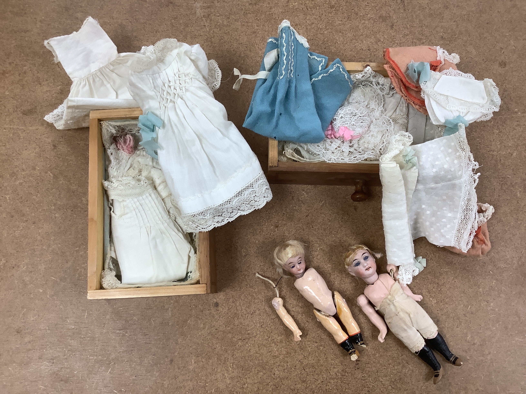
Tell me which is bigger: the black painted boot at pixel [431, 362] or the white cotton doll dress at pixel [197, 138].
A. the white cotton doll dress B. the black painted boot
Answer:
A
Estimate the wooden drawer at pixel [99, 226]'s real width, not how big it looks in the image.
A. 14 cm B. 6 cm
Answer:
A
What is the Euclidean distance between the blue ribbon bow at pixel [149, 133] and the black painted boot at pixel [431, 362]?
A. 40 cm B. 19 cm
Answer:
A
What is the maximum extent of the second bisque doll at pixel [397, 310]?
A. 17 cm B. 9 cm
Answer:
A
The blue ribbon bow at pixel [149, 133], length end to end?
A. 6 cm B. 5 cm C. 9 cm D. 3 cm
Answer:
B
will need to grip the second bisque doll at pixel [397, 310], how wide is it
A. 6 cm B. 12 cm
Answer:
A
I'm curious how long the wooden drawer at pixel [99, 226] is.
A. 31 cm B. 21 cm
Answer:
B
